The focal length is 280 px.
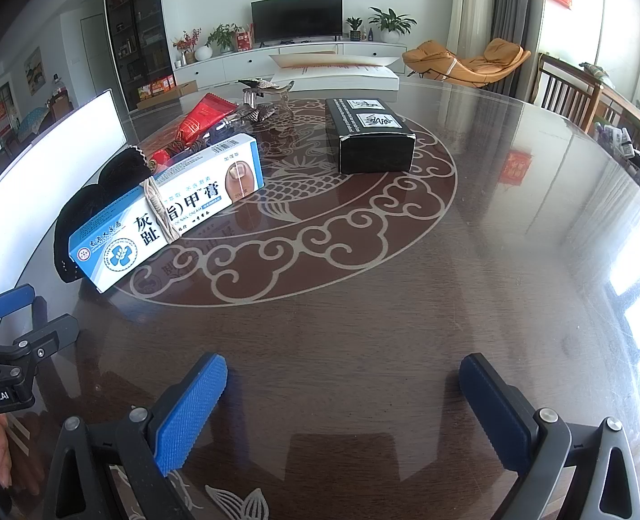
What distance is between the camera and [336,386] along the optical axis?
106 mm

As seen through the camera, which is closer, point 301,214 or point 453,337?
point 453,337

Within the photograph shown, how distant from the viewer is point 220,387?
10.1 centimetres

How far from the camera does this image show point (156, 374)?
11.1cm

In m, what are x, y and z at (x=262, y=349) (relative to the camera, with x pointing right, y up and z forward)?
(-0.026, -0.040, 0.119)

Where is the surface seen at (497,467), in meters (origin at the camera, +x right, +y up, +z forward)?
(0.072, -0.085, 0.072)

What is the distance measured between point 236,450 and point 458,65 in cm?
203.6

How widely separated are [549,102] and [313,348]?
2445mm

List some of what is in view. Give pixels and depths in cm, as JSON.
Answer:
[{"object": "cream box", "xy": [170, 205], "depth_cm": 15.1}]

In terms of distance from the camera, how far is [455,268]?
0.140m

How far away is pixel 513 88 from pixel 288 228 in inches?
106.42

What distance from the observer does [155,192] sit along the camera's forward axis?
0.455ft

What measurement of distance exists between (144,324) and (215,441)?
7.7 centimetres

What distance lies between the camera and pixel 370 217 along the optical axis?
17.0 centimetres

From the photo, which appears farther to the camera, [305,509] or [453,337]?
[453,337]

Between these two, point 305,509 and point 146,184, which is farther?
point 146,184

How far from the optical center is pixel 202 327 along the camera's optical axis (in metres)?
0.127

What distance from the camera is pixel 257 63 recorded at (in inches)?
87.36
